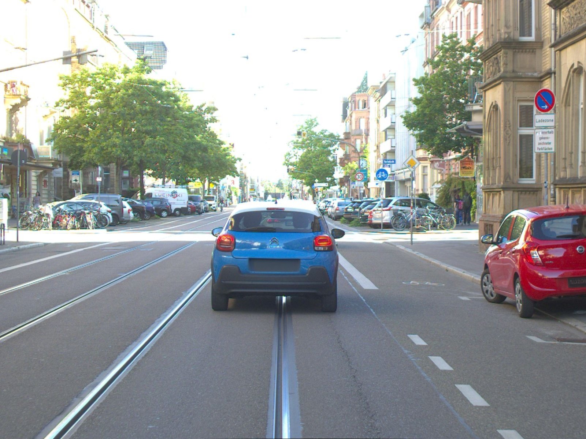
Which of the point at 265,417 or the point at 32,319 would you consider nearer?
the point at 265,417

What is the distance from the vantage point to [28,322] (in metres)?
15.4

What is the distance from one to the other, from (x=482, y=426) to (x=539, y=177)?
24.4 metres

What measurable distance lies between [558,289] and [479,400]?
7.22 meters

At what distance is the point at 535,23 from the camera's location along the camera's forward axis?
34610 mm

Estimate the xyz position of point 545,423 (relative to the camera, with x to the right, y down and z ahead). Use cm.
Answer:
(176, 141, 873)

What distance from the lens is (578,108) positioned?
25.3 meters

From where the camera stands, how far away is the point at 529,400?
976 cm

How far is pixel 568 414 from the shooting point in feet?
30.0

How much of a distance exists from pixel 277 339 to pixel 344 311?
3.06 m

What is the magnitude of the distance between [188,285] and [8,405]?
1240 centimetres

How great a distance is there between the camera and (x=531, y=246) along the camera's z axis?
1694 centimetres

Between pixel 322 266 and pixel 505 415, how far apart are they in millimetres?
7208

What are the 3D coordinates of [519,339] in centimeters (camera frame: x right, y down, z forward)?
(259, 137, 1431)

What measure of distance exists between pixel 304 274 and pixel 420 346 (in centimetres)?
312

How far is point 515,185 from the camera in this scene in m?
32.0

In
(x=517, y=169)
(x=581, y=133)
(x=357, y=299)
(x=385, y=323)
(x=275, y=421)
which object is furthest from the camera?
(x=517, y=169)

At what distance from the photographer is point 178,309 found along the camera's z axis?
56.1 feet

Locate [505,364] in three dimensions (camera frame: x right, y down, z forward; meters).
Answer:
(2.03, 1.38, 11.99)

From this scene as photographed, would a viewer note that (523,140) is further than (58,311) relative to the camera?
Yes

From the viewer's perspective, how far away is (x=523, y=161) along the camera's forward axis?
32.0 metres

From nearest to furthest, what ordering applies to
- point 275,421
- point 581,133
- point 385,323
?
point 275,421 < point 385,323 < point 581,133
